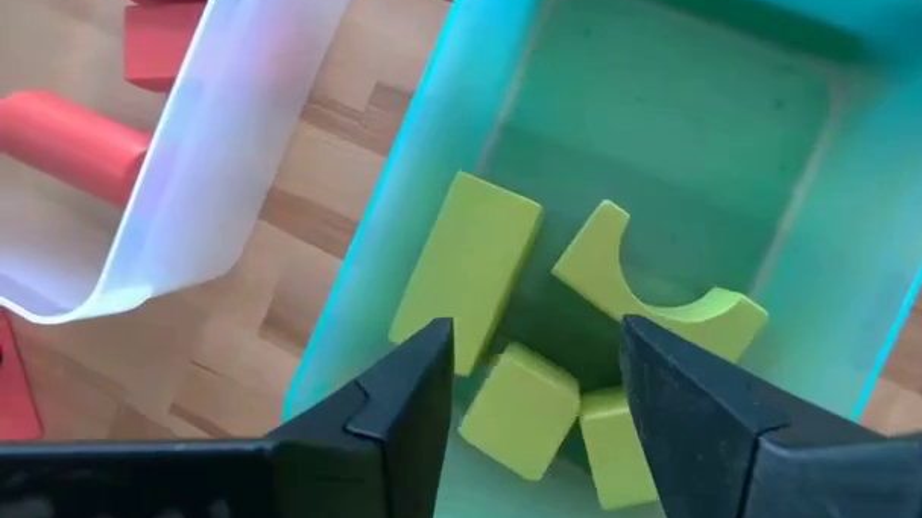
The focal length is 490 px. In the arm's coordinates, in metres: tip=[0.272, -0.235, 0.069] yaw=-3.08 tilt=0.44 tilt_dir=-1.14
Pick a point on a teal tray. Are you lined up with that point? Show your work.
Teal tray: pixel (851, 205)
Spot straight below the gripper: (557, 312)
Offset right in the picture ≈ 0.094 m
Offset up in the picture ≈ 0.036 m
Picture right, in the arm's axes = (cos(yaw), sin(yaw)) = (cos(-3.08), sin(-3.08)) = (-0.998, -0.062)
Picture up, in the arm's axes = (-sin(yaw), cos(yaw)) = (0.062, -0.998)
Move = offset right × picture right + offset up × picture up = 0.094 × (-0.998, -0.062) + 0.036 × (0.062, -0.998) = (-0.092, -0.042) m
Target = tip + move = (0.272, -0.235) + (-0.092, -0.042) = (0.180, -0.277) m
Length of the move = √((-0.092)² + (-0.042)²) = 0.101 m
Lined up (within 0.02 m)? 0.101 ≥ 0.02, so no
